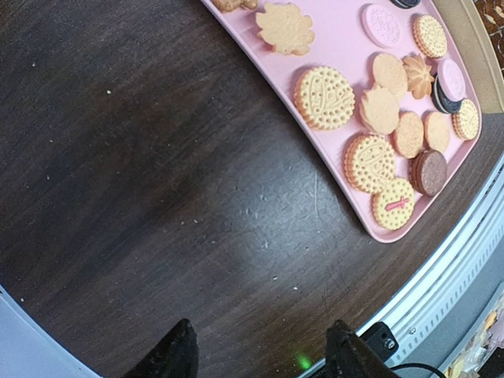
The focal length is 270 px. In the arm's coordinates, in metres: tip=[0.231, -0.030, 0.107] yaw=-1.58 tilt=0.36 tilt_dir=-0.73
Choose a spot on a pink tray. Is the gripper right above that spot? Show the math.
Pink tray: at (342, 46)
Where the gripper would land: (228, 247)
Error right in the image ≈ 0.091 m
Error up in the image ≈ 0.158 m
Image right, in the arm's axes = (cos(yaw), sin(yaw)) = (cos(-1.58), sin(-1.58)) = (-0.009, -1.000)
Image up, in the arm's axes = (-sin(yaw), cos(yaw)) = (1.000, -0.009)
Move = error right × image right + error up × image up = 0.091 × (-0.009, -1.000) + 0.158 × (1.000, -0.009) = (0.157, -0.092) m
New position = tip + move = (0.231, -0.030) + (0.157, -0.092) = (0.388, -0.122) m
Length of the move = √(0.157² + (-0.092)²) = 0.182 m
Lined up (within 0.02 m)? 0.182 ≥ 0.02, so no
